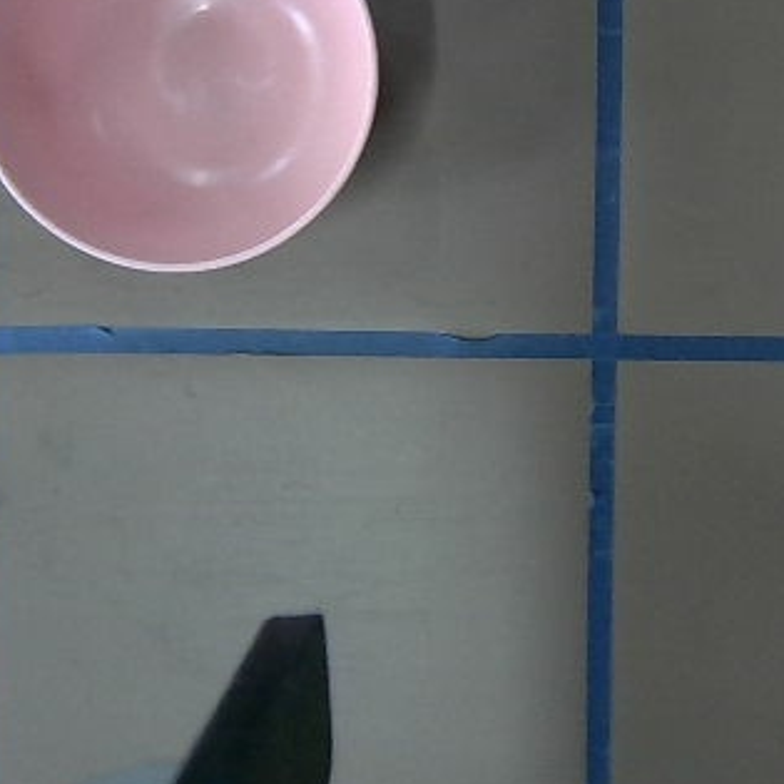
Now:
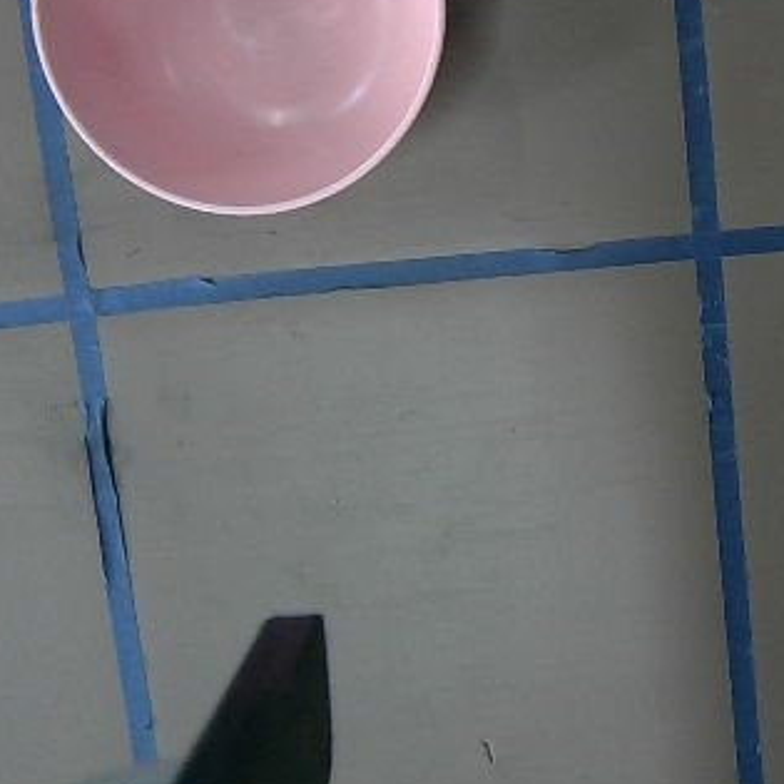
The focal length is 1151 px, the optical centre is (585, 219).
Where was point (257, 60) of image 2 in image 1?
[185, 120]
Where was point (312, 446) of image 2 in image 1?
[190, 507]
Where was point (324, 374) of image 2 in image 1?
[212, 436]
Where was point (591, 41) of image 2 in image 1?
[513, 138]
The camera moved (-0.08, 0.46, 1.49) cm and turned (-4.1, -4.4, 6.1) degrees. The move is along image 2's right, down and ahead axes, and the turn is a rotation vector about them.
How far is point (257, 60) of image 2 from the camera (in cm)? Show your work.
In image 1: (185, 120)
Lens distortion: small
With the camera's turn undone = (185, 120) rotated by (4.1, 4.4, -6.1) degrees = (267, 78)
Shift in y = 78 - 60 = 18 px
Pixels from centre = 78 - 219 = -141 px
Depth = (focal length · move down - pixels from centre · move ahead) / shift = (1151 · 0.46 - (-141) · 1.49) / 18 = (529.46 - (-210.09)) / 18 = 739.55 / 18 = 41.1 cm
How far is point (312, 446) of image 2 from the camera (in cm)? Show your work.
In image 1: (190, 507)
Lens distortion: small
With the camera's turn undone = (190, 507) rotated by (4.1, 4.4, -6.1) degrees = (319, 450)
Shift in x = 319 - 312 = 7 px, too small to triangulate
Estimated depth ≈ 44.4 cm
